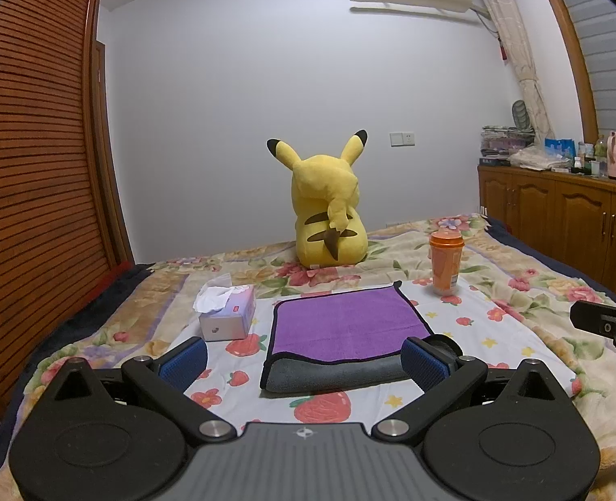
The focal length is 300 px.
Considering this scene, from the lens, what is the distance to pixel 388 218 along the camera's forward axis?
6.569 ft

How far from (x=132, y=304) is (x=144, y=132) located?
1515 millimetres

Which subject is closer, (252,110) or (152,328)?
(152,328)

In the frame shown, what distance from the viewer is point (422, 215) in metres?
2.00

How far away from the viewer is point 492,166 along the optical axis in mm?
1744

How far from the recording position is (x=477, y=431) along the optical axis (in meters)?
0.05

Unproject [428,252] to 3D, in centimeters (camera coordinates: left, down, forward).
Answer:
(-41.2, 0.4, 97.7)

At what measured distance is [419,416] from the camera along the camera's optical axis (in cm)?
6.1

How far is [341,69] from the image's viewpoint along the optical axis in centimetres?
171.8

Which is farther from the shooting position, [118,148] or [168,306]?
[118,148]

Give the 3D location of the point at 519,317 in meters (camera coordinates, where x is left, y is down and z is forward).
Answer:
(-0.440, 0.130, 0.499)

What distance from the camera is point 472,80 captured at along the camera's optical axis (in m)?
1.72

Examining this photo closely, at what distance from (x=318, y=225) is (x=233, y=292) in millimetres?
393

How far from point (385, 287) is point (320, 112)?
1.47 metres

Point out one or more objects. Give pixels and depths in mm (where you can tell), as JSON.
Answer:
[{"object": "tissue box", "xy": [229, 315], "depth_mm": 554}, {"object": "wooden wardrobe", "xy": [32, 192]}, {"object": "wooden cabinet", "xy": [555, 216], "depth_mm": 1193}, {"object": "purple towel", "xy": [342, 324], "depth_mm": 577}, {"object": "yellow plush toy", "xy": [328, 216], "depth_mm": 937}, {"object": "orange bottle", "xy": [446, 263], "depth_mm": 611}]

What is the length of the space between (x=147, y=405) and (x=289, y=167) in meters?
1.02

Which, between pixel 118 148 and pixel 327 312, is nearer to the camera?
pixel 327 312

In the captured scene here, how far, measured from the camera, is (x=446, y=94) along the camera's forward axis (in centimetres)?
176.2
